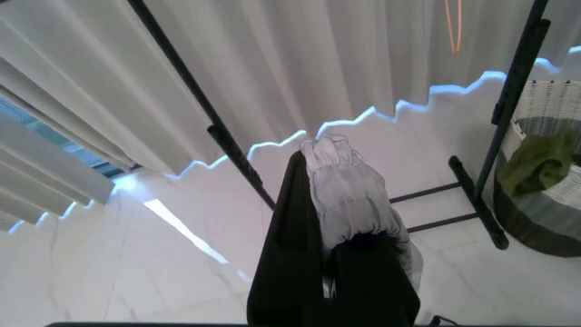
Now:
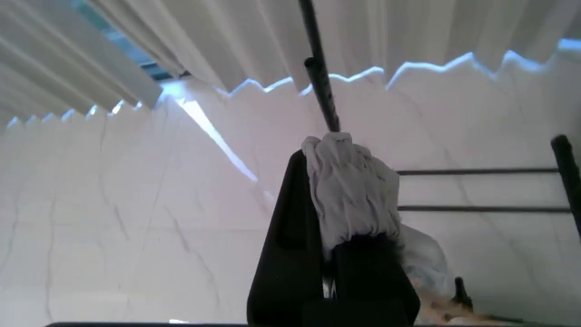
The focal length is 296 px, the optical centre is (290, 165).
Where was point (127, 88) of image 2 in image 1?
[79, 189]
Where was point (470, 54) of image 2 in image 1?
[373, 108]
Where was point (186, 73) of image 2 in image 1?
[136, 165]
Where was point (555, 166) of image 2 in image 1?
[455, 181]
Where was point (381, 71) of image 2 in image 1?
[305, 133]
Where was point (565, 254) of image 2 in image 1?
[483, 253]
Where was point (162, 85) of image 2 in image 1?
[114, 181]
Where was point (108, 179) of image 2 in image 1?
[59, 283]
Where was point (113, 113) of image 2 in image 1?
[64, 215]
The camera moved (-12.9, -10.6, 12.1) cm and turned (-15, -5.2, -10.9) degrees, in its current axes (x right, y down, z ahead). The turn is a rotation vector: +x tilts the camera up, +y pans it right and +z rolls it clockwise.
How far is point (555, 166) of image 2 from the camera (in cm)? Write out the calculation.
In image 1: (455, 181)
Lens distortion: small
Without the rotation = (455, 181) rotated by (15, 5.2, 10.9) degrees = (494, 138)
Parallax in x = 494 - 555 = -61 px
Pixels from centre = 494 - 290 = 204 px
Depth = (focal length * move right - pixels from centre * move ahead) / parallax = (296 * (-12.9) - 204 * 12.1) / (-61) = (-3818.4 - 2468.4) / (-61) = -6286.8 / (-61) = 103.1 cm
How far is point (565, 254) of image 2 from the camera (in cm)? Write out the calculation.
In image 1: (483, 253)
Lens distortion: small
Without the rotation = (483, 253) rotated by (15, 5.2, 10.9) degrees = (497, 213)
Parallax in x = 497 - 565 = -68 px
Pixels from centre = 497 - 290 = 207 px
Depth = (focal length * move right - pixels from centre * move ahead) / parallax = (296 * (-12.9) - 207 * 12.1) / (-68) = (-3818.4 - 2504.7) / (-68) = -6323.1 / (-68) = 93.0 cm
